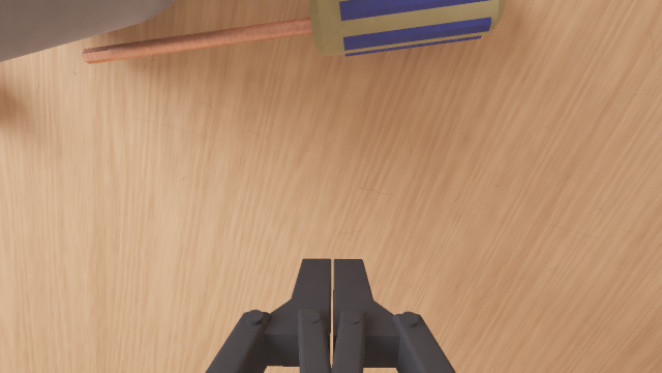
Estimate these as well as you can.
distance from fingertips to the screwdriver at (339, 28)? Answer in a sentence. The distance separating the screwdriver at (339, 28) from the fingertips is 3.2 in.
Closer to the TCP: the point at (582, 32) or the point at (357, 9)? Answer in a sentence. In the comparison of the point at (582, 32) and the point at (357, 9), the gripper's nearest is the point at (357, 9).
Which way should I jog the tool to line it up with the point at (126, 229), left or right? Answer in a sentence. Compared with the jaws, the point at (126, 229) is off to the left.
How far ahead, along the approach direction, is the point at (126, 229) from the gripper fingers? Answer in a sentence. The forward offset of the point at (126, 229) from the gripper's fingertips along the tool axis is 2.2 in.
